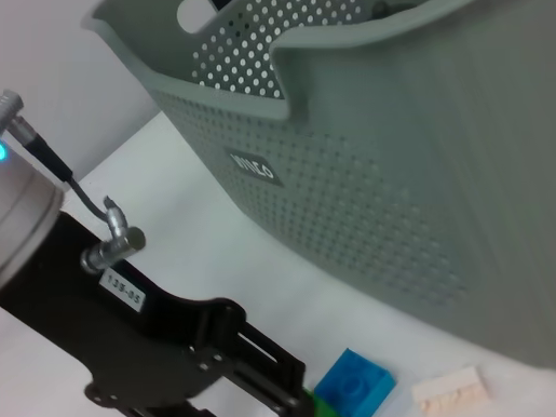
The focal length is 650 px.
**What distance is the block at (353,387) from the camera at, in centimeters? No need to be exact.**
33 centimeters

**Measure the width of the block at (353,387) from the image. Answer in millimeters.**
32 millimeters

